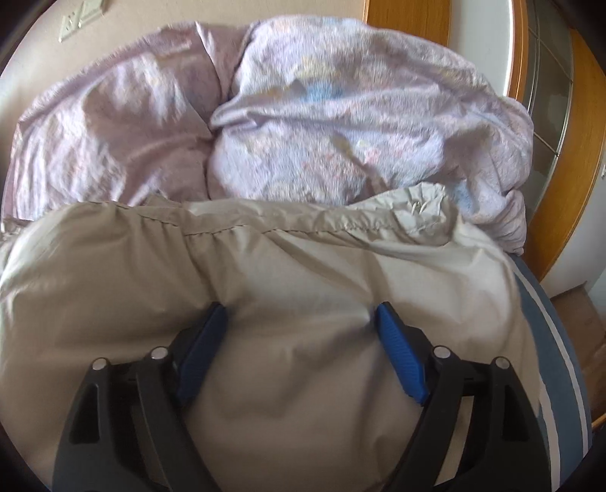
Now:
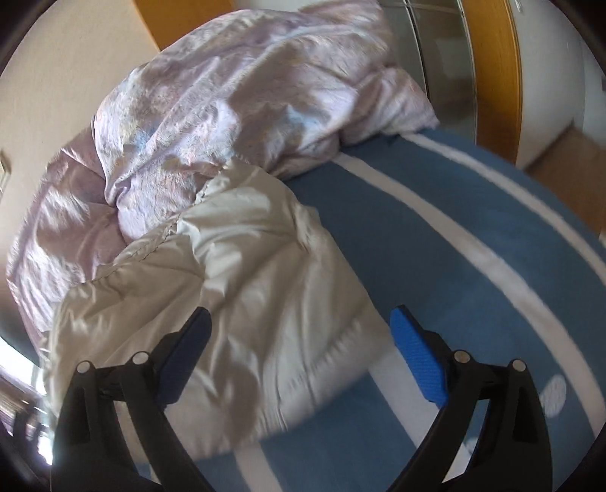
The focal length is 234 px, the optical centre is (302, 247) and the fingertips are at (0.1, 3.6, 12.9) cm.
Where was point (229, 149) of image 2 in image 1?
[413, 182]
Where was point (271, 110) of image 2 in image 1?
[455, 173]
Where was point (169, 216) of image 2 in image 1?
[307, 201]
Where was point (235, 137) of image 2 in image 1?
[425, 176]
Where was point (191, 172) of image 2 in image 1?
[364, 173]
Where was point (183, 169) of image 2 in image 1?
[355, 162]
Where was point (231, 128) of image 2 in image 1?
[430, 166]
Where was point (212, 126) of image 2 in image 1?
[411, 148]
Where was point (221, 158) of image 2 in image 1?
[397, 182]
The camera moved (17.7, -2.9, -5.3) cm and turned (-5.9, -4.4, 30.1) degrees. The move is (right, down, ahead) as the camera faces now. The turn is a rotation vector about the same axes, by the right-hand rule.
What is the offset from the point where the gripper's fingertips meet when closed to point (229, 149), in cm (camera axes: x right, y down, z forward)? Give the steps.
Match in image 1: (413, 182)
Lens distortion: too large to triangulate
Estimated depth ≈ 27.2 cm
Right of the camera ≈ -9.4 cm
Down from the camera ≈ -12.6 cm
From the fingertips = (right, down, depth) - fingertips = (-9.4, -12.6, 27.2) - (0.1, 3.6, 12.9) = (-9.5, -16.2, 14.3) cm
If I closed now, would that point be between the fingertips? no
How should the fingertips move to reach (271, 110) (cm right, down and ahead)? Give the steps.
Match in image 1: (455, 173)
Lens distortion: too large to triangulate
Estimated depth ≈ 26.8 cm
Right of the camera ≈ -4.0 cm
Down from the camera ≈ -18.1 cm
From the fingertips = (right, down, depth) - fingertips = (-4.0, -18.1, 26.8) - (0.1, 3.6, 12.9) = (-4.1, -21.7, 13.9) cm
If I closed now, would that point be between the fingertips? no
